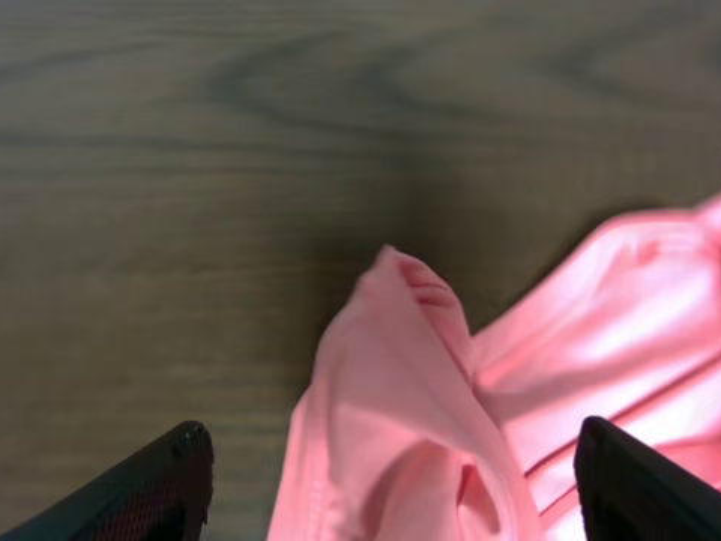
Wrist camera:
lateral offset of the pink cloth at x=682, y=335 from the gripper fingers? [meters] Return JSON. Positive means right.
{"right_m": 0.141}

Report the distance the pink cloth lies ahead of the fingertips along the gripper's heading. [meters] Return JSON.
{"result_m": 0.121}

